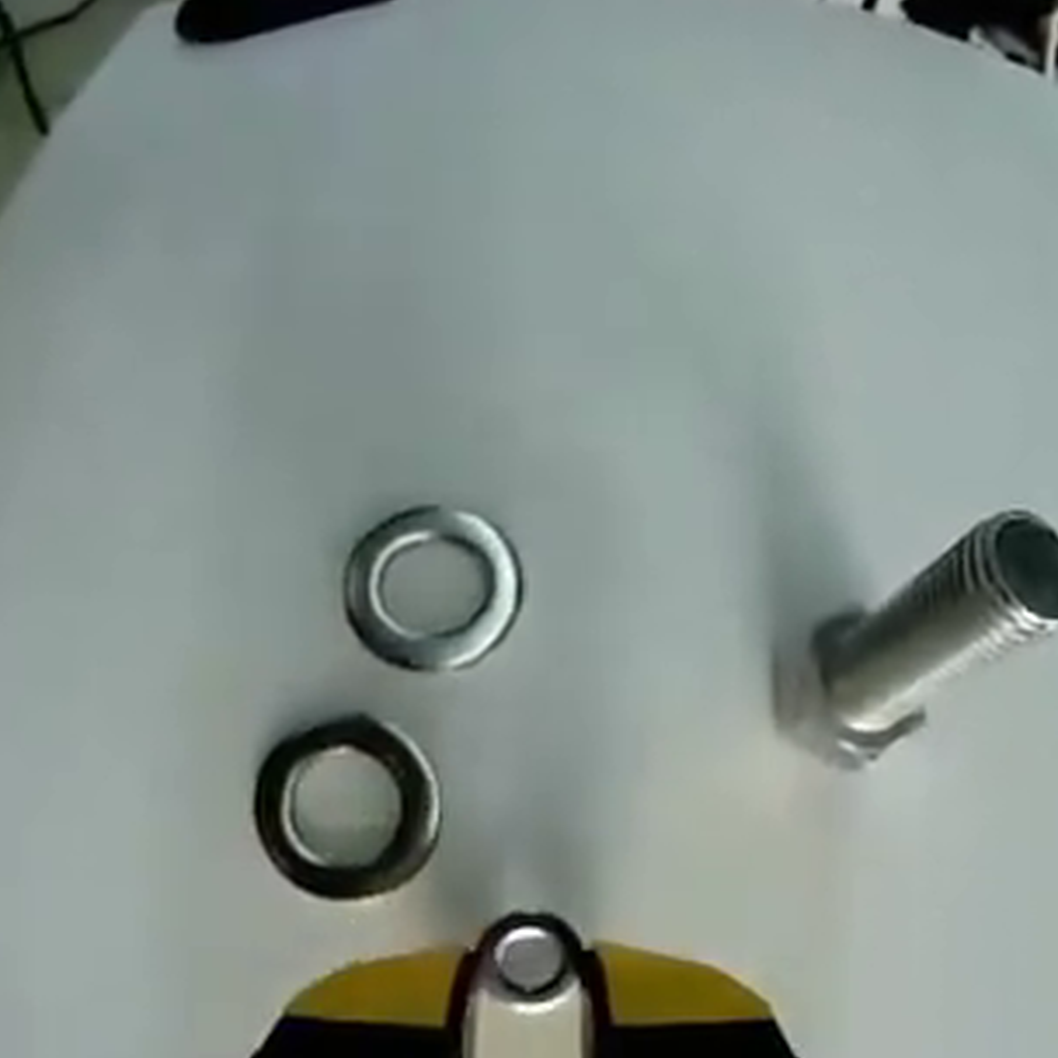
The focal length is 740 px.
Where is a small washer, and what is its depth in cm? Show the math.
Position in the image: (419, 649)
Endpoints: (346, 589), (520, 589)
Size in pixels = 520 - 346 = 174 px
Real size ≈ 3.5 cm
Distance = focal length * real size / size in pixels = 740 * 3.5 / 174 = 14.9 cm
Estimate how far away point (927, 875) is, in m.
0.130
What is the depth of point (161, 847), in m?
0.130
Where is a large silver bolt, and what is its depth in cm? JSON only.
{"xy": [993, 596], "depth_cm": 8.3}
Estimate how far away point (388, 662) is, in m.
0.144
